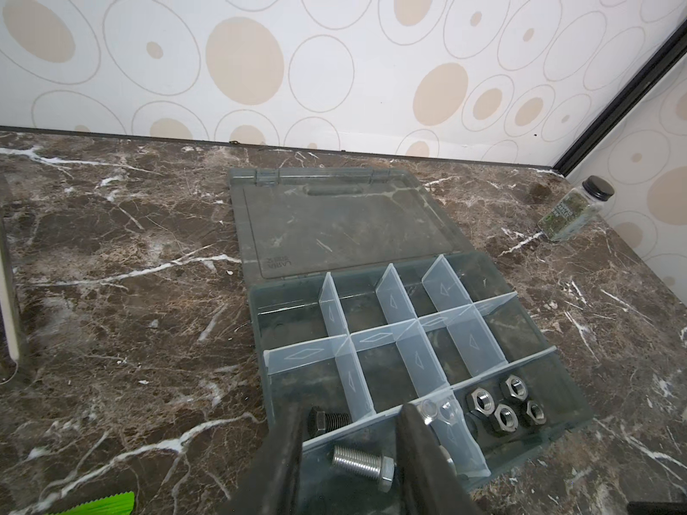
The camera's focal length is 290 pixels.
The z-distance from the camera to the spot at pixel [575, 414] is 29cm.
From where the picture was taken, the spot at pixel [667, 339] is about 44cm away.
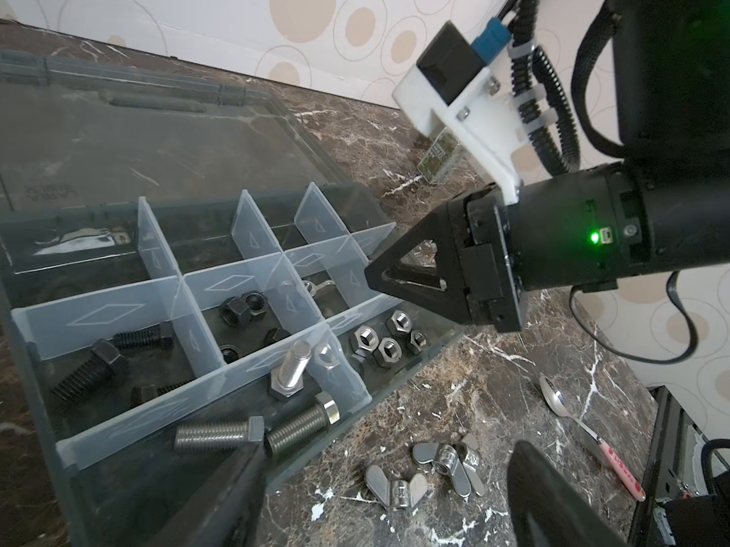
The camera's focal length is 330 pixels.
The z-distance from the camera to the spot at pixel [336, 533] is 23cm.
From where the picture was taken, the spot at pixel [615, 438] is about 44cm away.
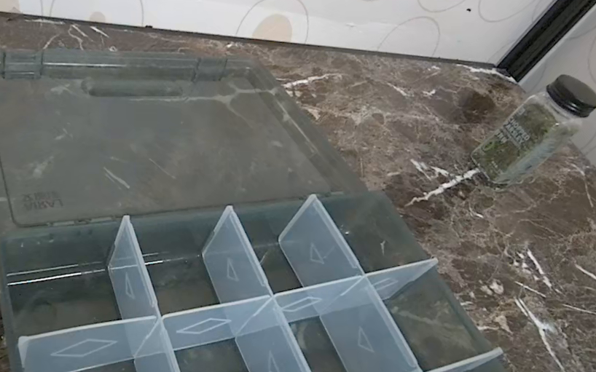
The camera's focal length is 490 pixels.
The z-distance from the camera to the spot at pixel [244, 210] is 34cm.
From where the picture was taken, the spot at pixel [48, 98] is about 38cm away.
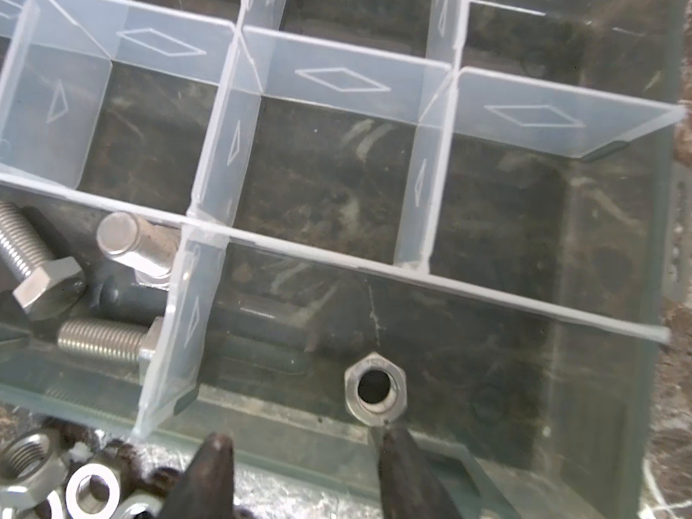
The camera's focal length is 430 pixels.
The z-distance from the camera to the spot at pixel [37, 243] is 17cm.
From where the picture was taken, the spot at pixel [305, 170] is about 19cm away.
